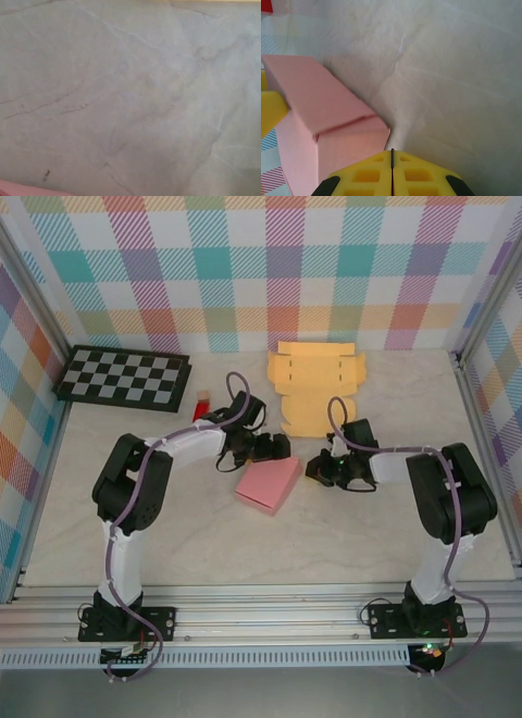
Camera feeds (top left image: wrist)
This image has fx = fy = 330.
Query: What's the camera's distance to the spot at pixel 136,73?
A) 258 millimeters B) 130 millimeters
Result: B
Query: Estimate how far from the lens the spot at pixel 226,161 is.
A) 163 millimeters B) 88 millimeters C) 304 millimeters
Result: A
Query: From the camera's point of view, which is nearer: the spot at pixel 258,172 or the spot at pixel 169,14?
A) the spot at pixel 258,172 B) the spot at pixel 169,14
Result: B
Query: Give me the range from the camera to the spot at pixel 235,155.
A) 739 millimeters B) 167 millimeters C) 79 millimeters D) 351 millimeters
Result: B
